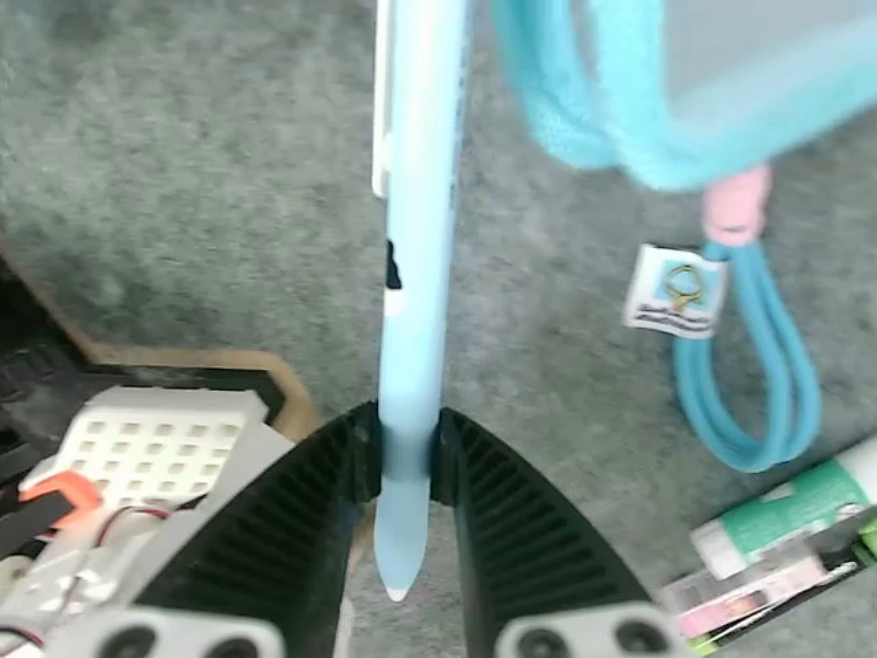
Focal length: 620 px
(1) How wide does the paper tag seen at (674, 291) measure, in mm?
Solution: 32 mm
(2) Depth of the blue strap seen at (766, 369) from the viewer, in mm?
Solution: 213 mm
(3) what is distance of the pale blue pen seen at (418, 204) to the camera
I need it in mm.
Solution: 107 mm
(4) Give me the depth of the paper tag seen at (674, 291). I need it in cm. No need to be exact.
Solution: 20 cm
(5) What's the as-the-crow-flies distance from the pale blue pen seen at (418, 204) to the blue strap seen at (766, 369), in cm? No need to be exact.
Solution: 16 cm
